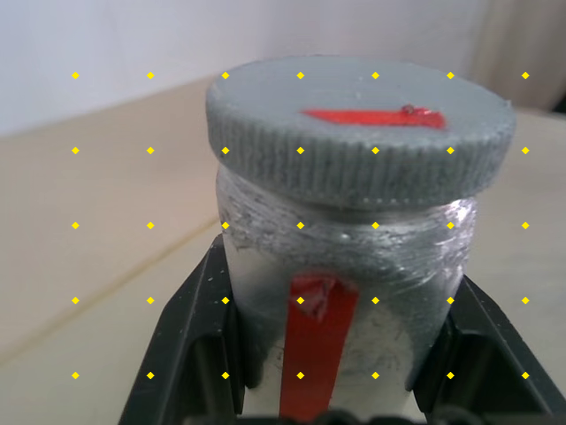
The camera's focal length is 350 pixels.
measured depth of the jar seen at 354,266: 53 mm
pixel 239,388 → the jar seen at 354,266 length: 34 mm
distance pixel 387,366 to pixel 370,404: 12 mm
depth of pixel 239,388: 66 mm
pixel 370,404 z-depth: 67 mm
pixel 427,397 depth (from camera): 68 mm
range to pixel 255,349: 65 mm
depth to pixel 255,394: 71 mm
